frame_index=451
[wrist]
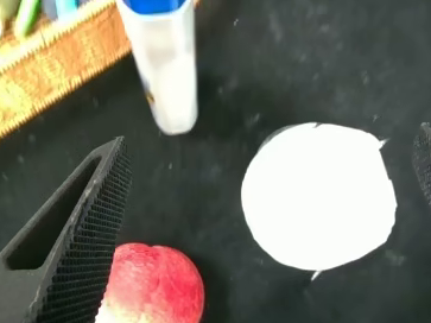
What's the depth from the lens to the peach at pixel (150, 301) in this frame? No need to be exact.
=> Estimated at 20 cm.
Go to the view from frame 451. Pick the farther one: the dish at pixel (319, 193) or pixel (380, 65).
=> Pixel (380, 65) lies farther out.
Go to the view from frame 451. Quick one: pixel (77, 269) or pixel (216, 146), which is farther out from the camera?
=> Pixel (216, 146), by depth.
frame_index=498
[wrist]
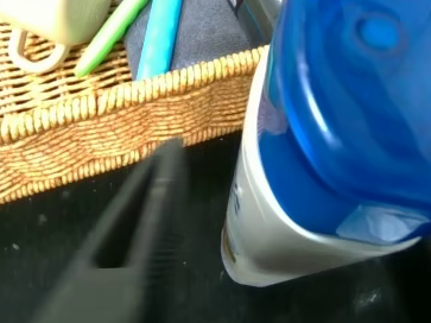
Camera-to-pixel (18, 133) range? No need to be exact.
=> The depth is 14 cm.
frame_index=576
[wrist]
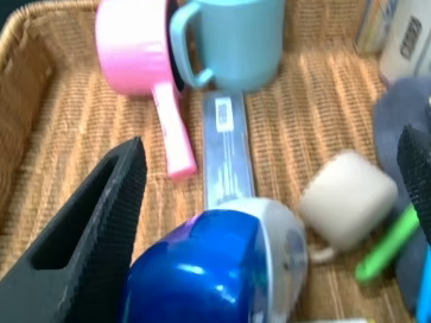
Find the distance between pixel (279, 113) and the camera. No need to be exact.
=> That's 33 cm.
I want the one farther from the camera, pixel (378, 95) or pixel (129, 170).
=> Pixel (378, 95) lies farther out.
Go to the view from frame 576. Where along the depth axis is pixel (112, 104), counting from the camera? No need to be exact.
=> Around 35 cm.
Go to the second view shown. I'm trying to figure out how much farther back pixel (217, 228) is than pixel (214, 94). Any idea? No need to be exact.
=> My estimate is 3 cm.
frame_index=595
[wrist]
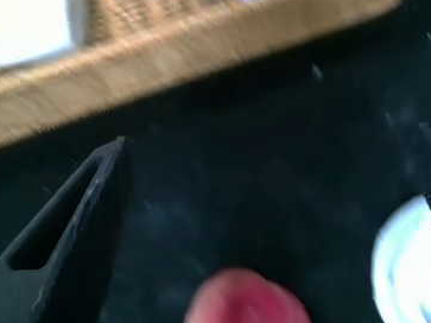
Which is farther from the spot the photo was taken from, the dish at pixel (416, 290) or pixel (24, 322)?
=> The dish at pixel (416, 290) is the more distant one.
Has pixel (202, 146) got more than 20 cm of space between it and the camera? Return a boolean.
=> true
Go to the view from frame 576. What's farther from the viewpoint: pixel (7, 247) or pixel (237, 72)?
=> Pixel (237, 72) is deeper.
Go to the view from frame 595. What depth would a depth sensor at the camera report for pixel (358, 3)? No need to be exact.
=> About 24 cm.
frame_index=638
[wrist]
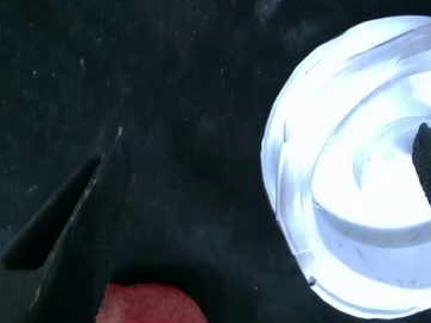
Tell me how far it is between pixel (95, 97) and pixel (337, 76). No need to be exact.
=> It comes to 9 cm.
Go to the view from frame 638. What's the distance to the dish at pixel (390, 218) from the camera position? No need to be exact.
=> I'd estimate 13 cm.
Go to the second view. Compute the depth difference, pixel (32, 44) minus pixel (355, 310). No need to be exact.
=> I'd say 4 cm.
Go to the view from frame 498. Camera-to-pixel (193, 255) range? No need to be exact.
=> Around 19 cm.
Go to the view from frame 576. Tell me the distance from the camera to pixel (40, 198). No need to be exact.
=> Somewhere near 30 cm.
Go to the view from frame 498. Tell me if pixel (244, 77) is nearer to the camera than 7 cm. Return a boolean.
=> false
